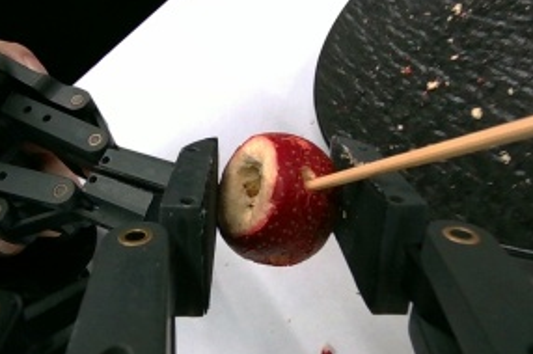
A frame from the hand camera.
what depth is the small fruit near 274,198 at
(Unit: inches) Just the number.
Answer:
3.3
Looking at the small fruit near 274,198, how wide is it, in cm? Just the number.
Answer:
2.5
